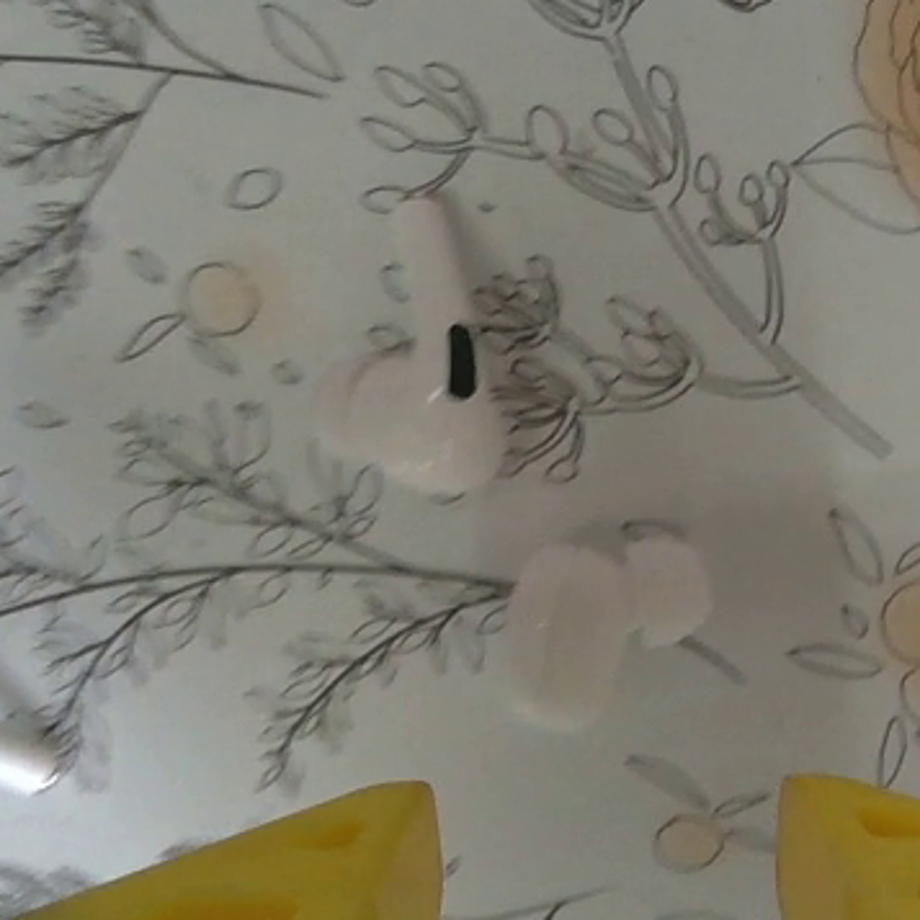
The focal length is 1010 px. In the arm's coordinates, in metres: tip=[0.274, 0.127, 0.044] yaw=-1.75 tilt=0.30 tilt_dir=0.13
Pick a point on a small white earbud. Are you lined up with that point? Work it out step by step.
Small white earbud: pixel (591, 617)
Where the gripper would land: (630, 690)
Offset right in the picture ≈ -0.005 m
Offset up in the picture ≈ 0.009 m
Picture right, in the arm's axes = (cos(yaw), sin(yaw)) = (cos(-1.75), sin(-1.75)) = (-0.178, -0.984)
Picture up, in the arm's axes = (-sin(yaw), cos(yaw)) = (0.984, -0.178)
Move = offset right × picture right + offset up × picture up = -0.005 × (-0.178, -0.984) + 0.009 × (0.984, -0.178) = (0.010, 0.003) m
New position = tip + move = (0.274, 0.127) + (0.010, 0.003) = (0.284, 0.130) m
Distance to move = √(0.010² + 0.003²) = 0.010 m
Lined up (within 0.02 m)? 0.010 < 0.02, so yes
